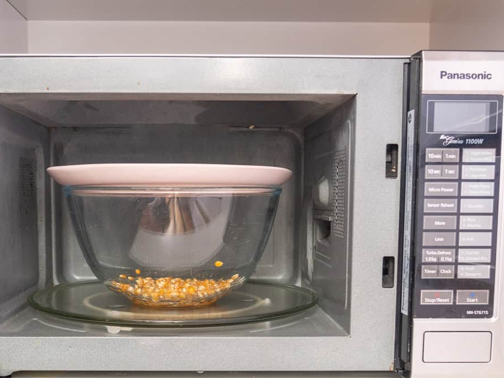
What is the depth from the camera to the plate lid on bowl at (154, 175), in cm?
54.5
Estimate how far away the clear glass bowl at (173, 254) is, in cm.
63.2
